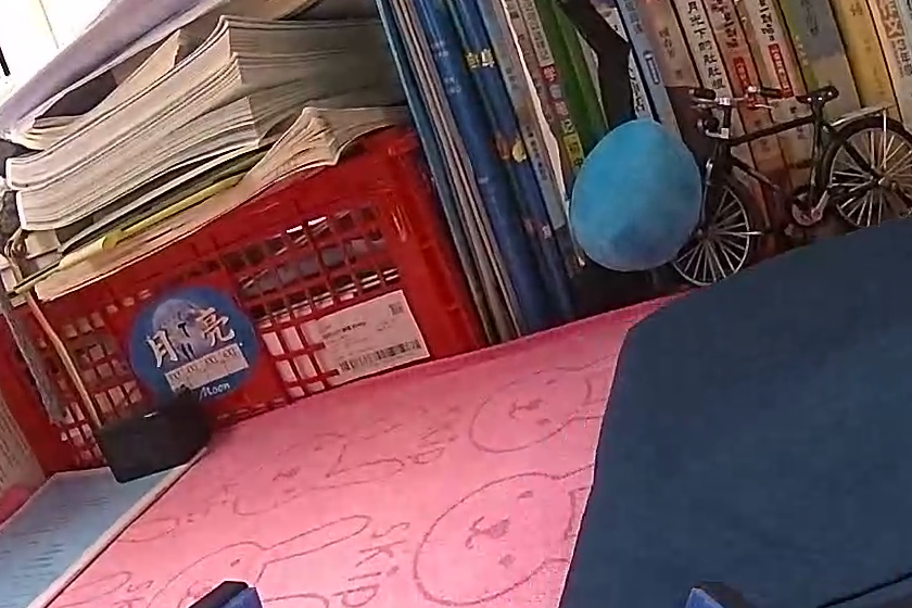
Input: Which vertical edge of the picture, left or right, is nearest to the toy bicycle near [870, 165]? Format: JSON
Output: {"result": "right"}
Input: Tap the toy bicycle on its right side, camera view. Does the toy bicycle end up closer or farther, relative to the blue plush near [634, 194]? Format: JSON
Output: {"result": "closer"}
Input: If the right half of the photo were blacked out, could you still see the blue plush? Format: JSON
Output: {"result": "no"}
